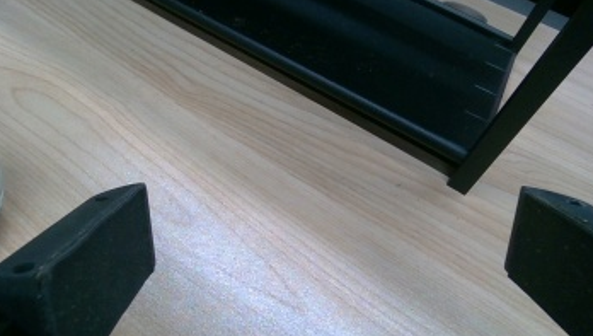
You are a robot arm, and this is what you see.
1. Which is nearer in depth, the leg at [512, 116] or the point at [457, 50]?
The leg at [512, 116], it seems.
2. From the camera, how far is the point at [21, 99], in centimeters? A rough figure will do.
21 cm, roughly.
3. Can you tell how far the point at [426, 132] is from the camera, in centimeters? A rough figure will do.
Close to 25 cm.
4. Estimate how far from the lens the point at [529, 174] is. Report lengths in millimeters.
Depth: 272 mm.
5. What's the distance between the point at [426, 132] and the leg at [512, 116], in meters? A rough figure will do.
Around 0.06 m.
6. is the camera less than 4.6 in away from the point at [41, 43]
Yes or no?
no
